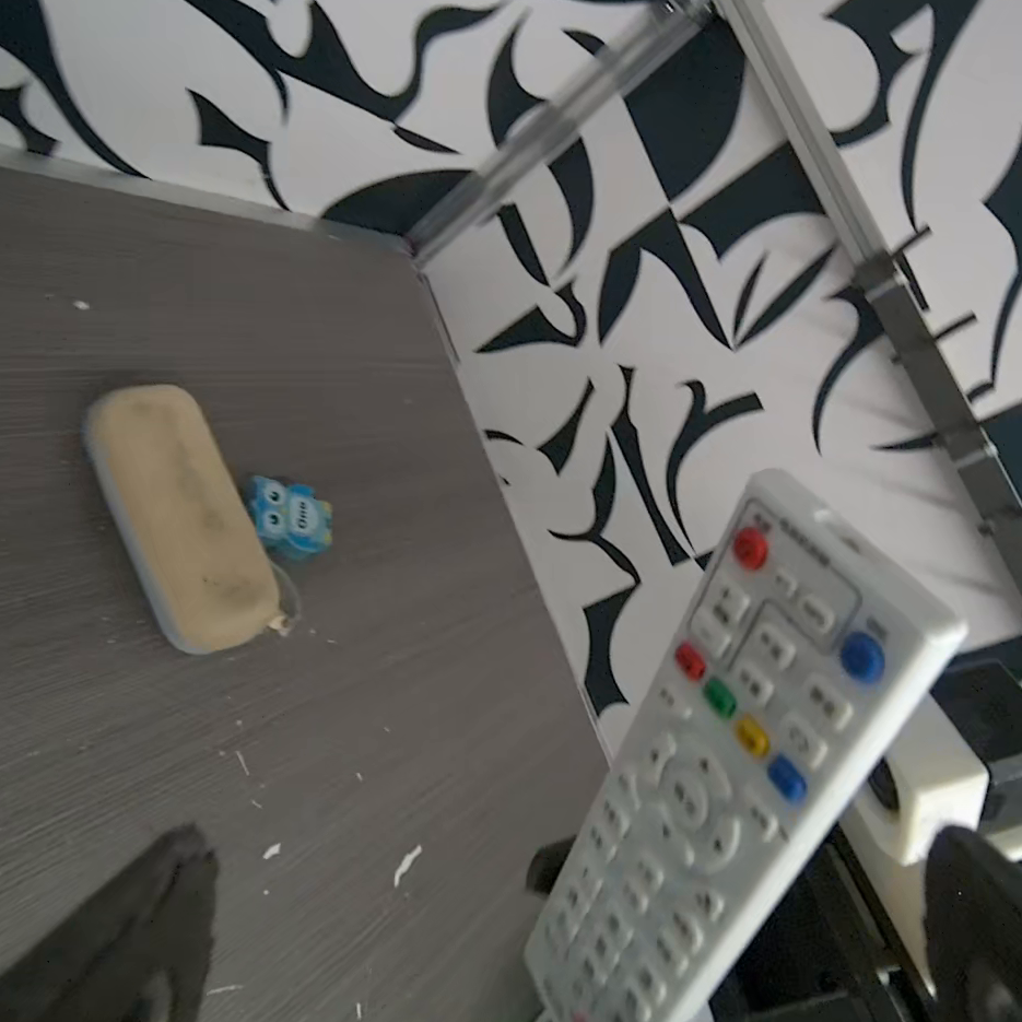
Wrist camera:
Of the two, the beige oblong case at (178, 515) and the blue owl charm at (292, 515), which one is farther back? the blue owl charm
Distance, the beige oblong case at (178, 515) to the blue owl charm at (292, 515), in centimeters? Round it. 11 cm
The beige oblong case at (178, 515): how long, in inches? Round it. 7 in
